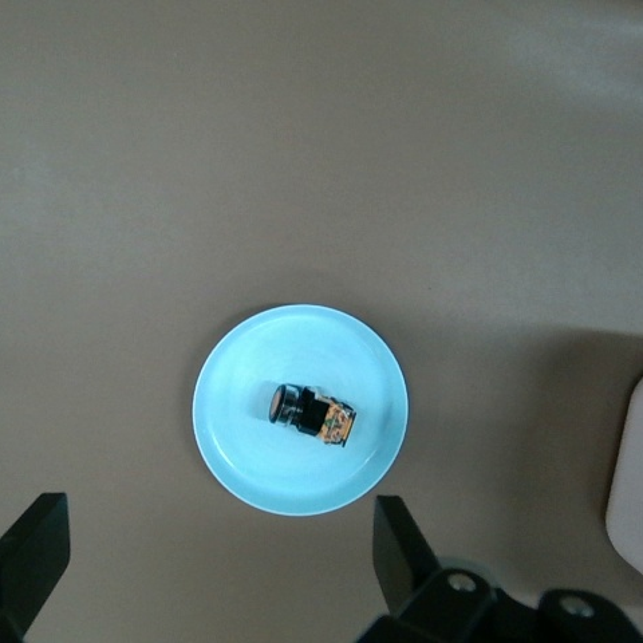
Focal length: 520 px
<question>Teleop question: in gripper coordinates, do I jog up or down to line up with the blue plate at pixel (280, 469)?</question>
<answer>Down.</answer>
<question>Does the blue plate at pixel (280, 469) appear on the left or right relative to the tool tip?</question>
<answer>Right.</answer>
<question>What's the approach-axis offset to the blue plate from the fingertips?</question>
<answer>29.6 cm.</answer>
